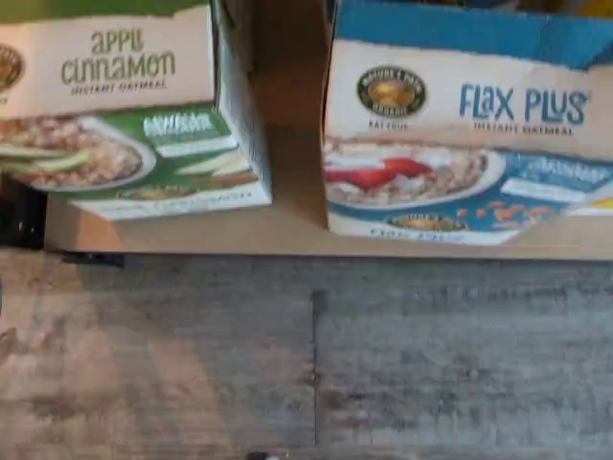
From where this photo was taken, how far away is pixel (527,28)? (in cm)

approximately 24.2 cm

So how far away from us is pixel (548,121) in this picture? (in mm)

approximately 238 mm

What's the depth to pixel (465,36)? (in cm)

approximately 24.3 cm

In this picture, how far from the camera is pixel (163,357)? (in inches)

approximately 20.1 in

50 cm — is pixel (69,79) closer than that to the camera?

yes

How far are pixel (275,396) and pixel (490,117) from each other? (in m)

approximately 0.338 m

